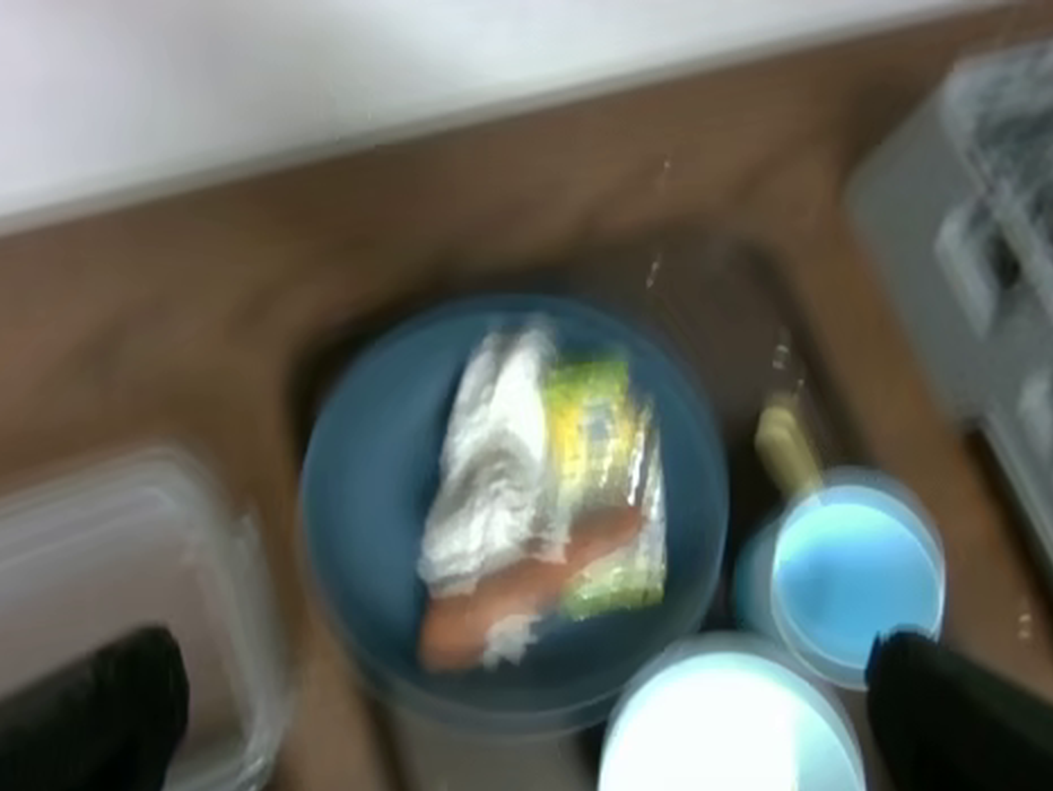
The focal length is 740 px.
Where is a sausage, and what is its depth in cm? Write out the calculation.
Pixel: (516, 590)
Edge pixels: (419, 650), (637, 531)
Size in pixels = √((637 − 419)² + (650 − 531)²) = 248 px
Real size ≈ 12.1 cm
Distance from the camera = focal length × real size / size in pixels = 740 × 12.1 / 248 = 36.1 cm
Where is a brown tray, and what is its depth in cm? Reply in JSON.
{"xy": [692, 283], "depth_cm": 44.5}
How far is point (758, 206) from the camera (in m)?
0.466
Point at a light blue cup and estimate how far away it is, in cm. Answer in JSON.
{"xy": [843, 566], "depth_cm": 34.7}
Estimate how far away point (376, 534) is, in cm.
37.8
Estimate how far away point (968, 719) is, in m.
0.078
